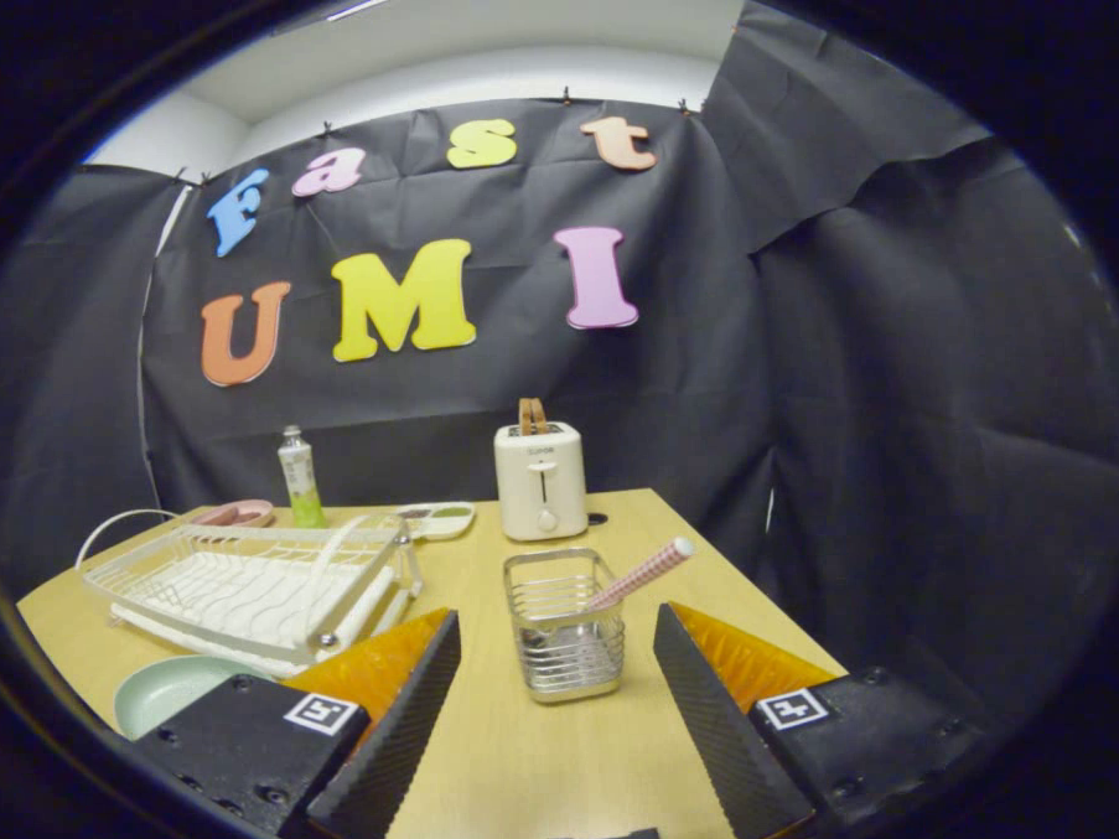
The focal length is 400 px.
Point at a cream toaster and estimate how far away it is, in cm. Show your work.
Location: (540, 481)
Endpoints: (498, 485), (584, 476)
Apparent size = sqrt((584 - 498)^2 + (485 - 476)^2) = 86 px
Actual size ≈ 11.3 cm
Depth = focal length * actual size / apparent size = 400 * 11.3 / 86 = 52.6 cm
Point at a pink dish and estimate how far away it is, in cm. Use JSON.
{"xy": [237, 512], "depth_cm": 64.6}
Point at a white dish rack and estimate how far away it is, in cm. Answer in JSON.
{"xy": [252, 593], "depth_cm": 32.5}
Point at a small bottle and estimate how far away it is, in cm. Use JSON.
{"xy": [299, 477], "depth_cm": 56.4}
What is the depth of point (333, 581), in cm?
37.9
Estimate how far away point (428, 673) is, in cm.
9.6
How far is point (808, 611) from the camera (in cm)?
67.0
